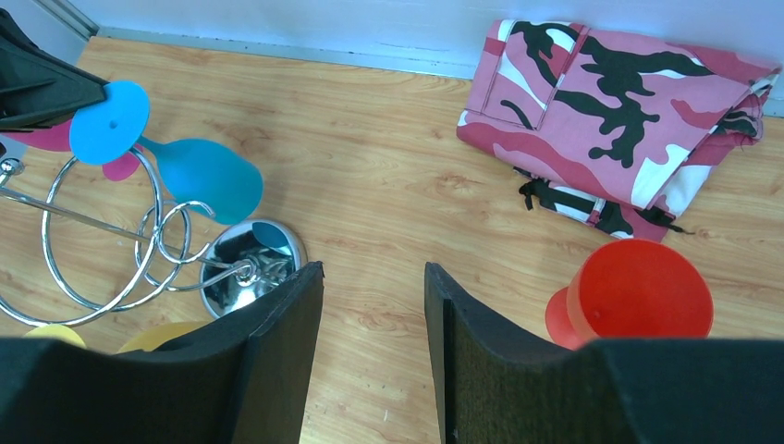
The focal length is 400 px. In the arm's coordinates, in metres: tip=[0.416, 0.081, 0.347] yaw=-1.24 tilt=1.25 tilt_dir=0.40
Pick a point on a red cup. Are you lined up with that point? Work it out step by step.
Red cup: pixel (635, 295)
Going straight down, the gripper lands at: (440, 341)
Error right in the picture ≈ 0.150 m
Error up in the picture ≈ 0.016 m
Picture right, in the arm's axes = (cos(yaw), sin(yaw)) = (cos(-1.24), sin(-1.24)) = (0.325, -0.946)
Picture up, in the arm's axes = (-sin(yaw), cos(yaw)) = (0.946, 0.325)
Move = error right × picture right + error up × picture up = 0.150 × (0.325, -0.946) + 0.016 × (0.946, 0.325) = (0.064, -0.137) m
Goal = tip + move = (0.416, 0.081) + (0.064, -0.137) = (0.480, -0.056) m
Distance to move = √(0.064² + (-0.137)²) = 0.151 m
Lined up (within 0.02 m)? 0.151 ≥ 0.02, so no
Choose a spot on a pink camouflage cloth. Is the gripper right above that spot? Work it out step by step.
Pink camouflage cloth: pixel (613, 111)
Going straight down, the gripper lands at: (440, 341)
Error right in the picture ≈ 0.192 m
Error up in the picture ≈ 0.211 m
Picture right, in the arm's axes = (cos(yaw), sin(yaw)) = (cos(-1.24), sin(-1.24)) = (0.325, -0.946)
Picture up, in the arm's axes = (-sin(yaw), cos(yaw)) = (0.946, 0.325)
Move = error right × picture right + error up × picture up = 0.192 × (0.325, -0.946) + 0.211 × (0.946, 0.325) = (0.262, -0.113) m
Goal = tip + move = (0.416, 0.081) + (0.262, -0.113) = (0.678, -0.032) m
Distance to move = √(0.262² + (-0.113)²) = 0.285 m
Lined up (within 0.02 m)? 0.285 ≥ 0.02, so no
